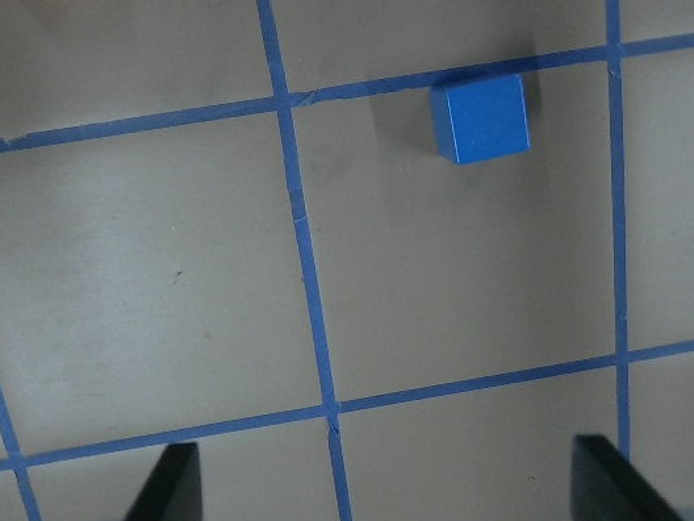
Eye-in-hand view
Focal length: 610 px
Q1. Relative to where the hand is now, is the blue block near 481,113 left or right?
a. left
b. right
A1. b. right

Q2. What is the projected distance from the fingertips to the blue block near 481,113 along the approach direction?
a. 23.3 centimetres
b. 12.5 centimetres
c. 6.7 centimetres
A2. a. 23.3 centimetres

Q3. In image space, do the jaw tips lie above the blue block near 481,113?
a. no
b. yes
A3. a. no

